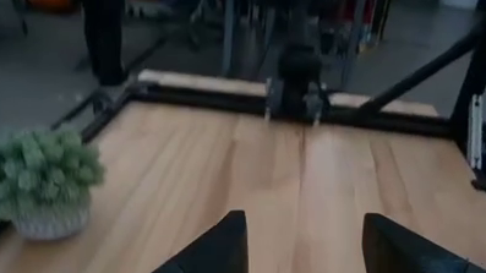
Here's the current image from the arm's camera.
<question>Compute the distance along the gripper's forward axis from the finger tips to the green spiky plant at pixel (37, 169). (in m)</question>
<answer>0.322 metres ahead.</answer>
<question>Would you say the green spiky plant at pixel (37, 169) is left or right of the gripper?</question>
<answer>Easy: left.</answer>
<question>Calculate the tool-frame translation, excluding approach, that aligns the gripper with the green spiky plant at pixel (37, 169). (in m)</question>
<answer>Go 0.285 metres to the left and 0.101 metres down.</answer>
